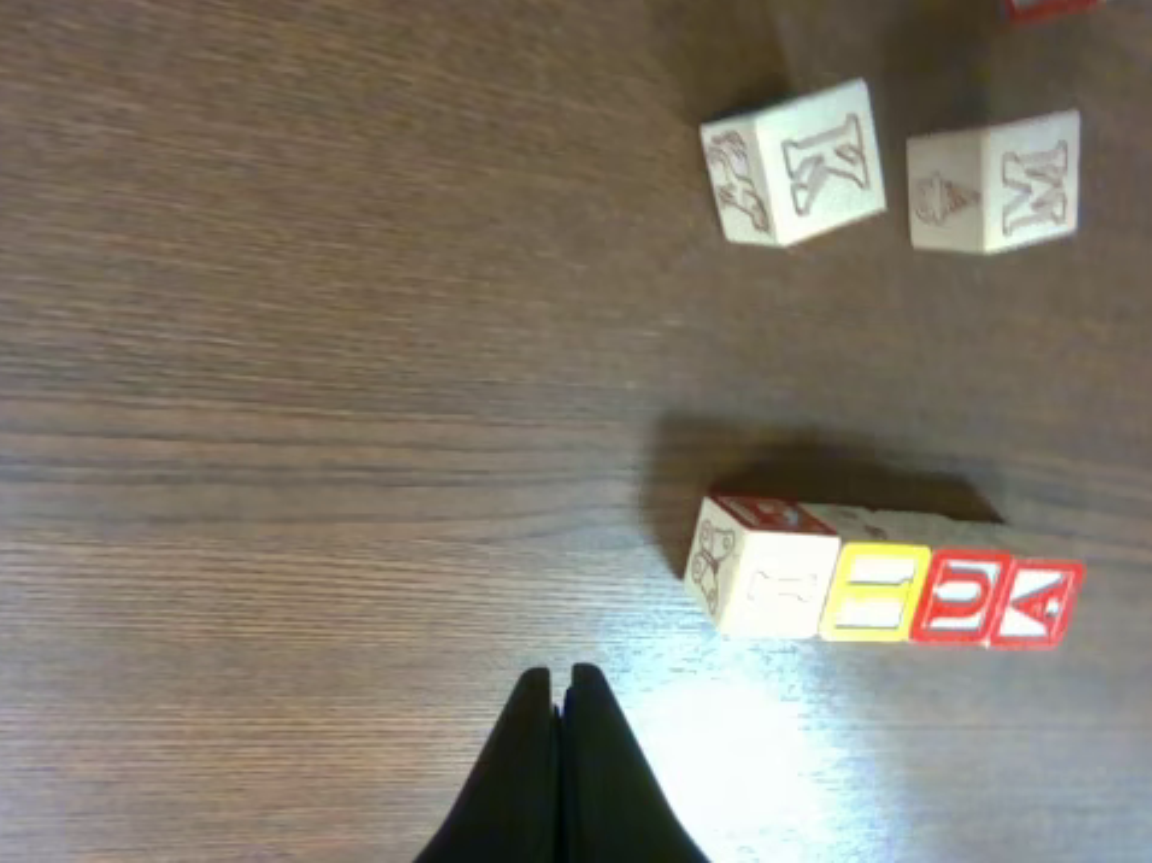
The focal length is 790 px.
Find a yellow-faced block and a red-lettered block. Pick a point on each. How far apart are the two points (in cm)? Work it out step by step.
Yellow-faced block: pixel (880, 574), depth: about 21.8 cm
Red-lettered block: pixel (1039, 589), depth: about 23.7 cm
Gap in the image plane: about 5.7 cm
Depth gap = 23.7 - 21.8 = 1.9 cm
Total distance = sqrt(gap in the image plane^2 + depth gap^2) = sqrt(5.7^2 + 1.9^2) = 6.0 cm
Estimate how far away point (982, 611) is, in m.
0.233
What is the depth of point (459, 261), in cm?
19.6
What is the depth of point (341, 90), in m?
0.179
